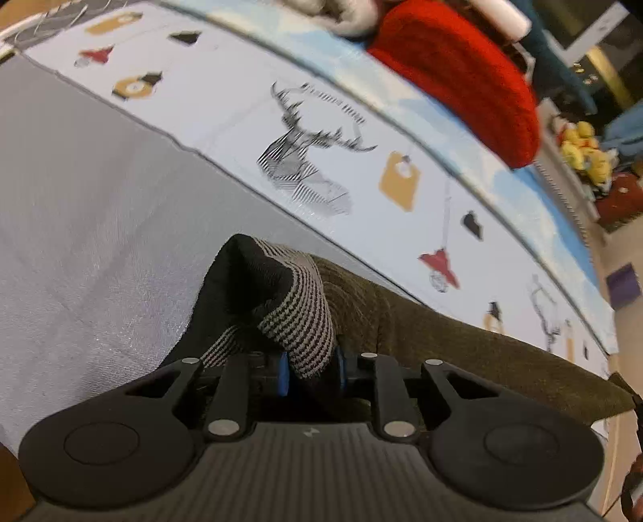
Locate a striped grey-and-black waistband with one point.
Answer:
(306, 309)

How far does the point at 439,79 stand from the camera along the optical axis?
2.006ft

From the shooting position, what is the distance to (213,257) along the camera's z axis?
0.839 ft

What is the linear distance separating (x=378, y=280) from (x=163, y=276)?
22.1cm

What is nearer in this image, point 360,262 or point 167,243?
point 167,243

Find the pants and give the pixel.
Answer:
(422, 321)

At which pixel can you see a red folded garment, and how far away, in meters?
(462, 76), 0.567 meters

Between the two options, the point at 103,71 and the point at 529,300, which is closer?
the point at 103,71

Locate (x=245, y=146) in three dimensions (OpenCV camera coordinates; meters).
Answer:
(-0.080, -0.144, 0.325)

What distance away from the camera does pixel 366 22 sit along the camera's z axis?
1.789 ft

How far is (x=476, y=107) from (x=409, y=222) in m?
0.53

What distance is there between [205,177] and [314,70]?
353 mm

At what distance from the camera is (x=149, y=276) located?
0.22m

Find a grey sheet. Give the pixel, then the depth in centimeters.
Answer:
(93, 225), 21.5 centimeters

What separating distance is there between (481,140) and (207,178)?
2.498ft

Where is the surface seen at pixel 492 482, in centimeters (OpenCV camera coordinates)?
(3.4, 4.0, 3.7)

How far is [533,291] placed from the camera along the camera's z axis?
1.669 ft

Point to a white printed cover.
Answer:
(322, 133)

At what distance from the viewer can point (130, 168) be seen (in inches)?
9.89

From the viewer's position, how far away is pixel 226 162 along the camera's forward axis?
304 millimetres

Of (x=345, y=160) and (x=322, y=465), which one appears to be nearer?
(x=322, y=465)

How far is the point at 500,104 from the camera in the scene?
0.57 meters
